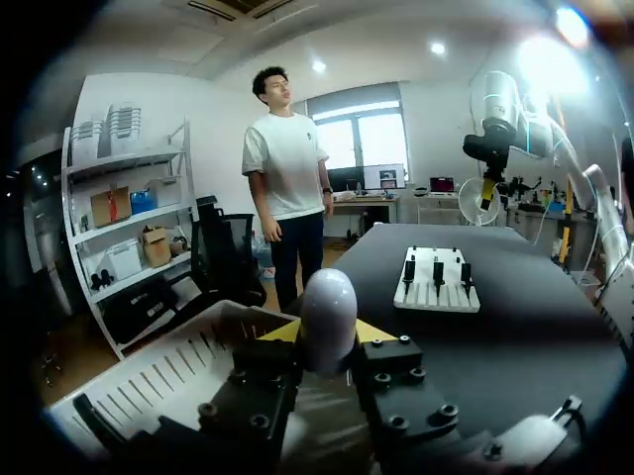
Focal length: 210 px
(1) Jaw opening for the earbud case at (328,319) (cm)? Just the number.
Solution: 2.4
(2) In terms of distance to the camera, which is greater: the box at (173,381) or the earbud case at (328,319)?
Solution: box
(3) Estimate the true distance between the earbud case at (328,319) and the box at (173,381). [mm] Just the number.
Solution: 247
